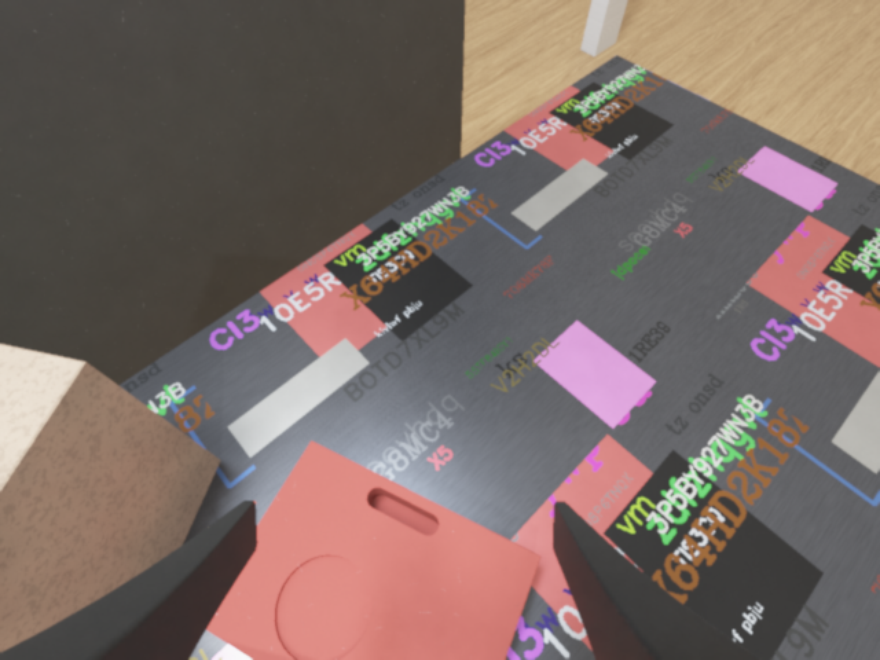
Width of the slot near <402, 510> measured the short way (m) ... 0.013
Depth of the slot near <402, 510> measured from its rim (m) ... 0.022
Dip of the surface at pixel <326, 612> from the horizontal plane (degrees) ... 0
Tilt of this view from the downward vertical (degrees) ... 31
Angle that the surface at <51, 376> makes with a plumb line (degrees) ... 90
